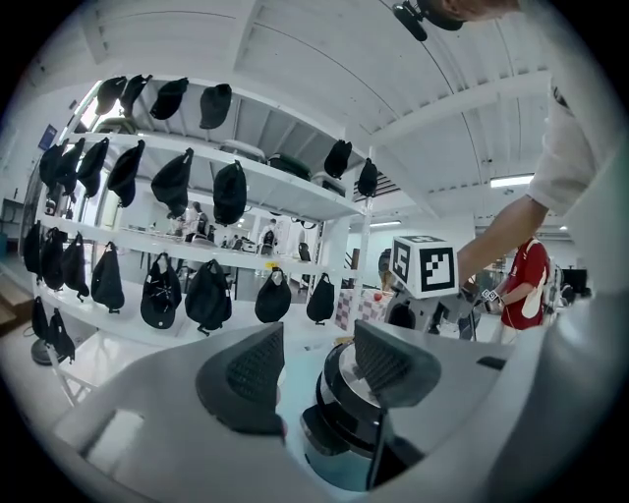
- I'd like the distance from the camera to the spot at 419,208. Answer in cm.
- Approx. 343.7 cm.
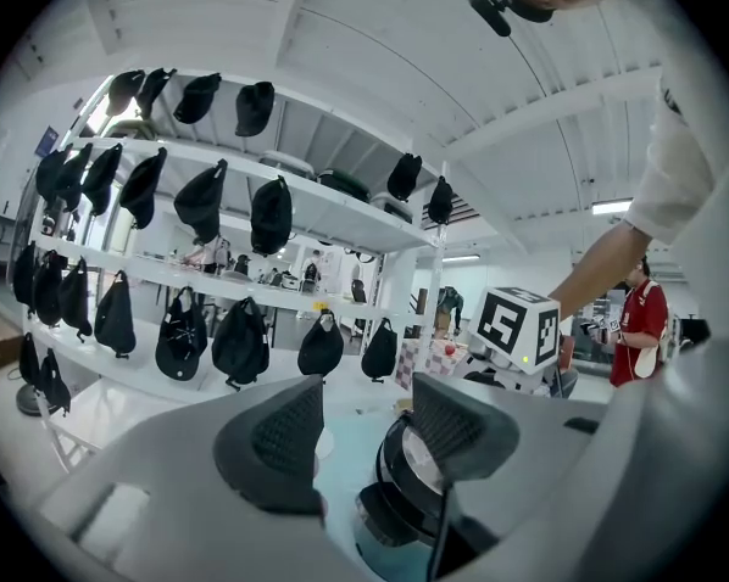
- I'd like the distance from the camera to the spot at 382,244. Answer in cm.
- Approx. 115.0 cm.
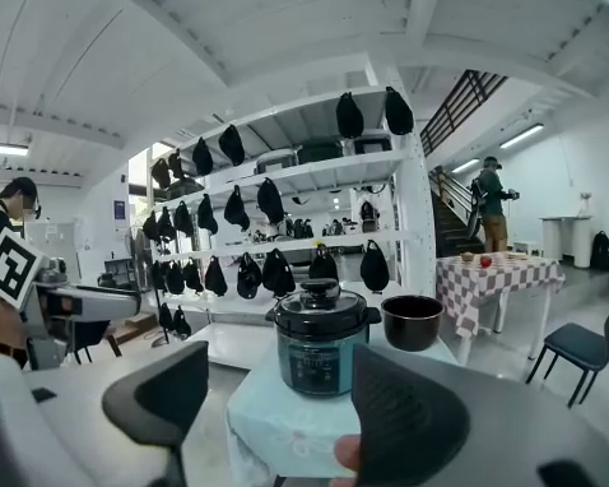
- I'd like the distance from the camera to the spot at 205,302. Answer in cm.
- Approx. 122.8 cm.
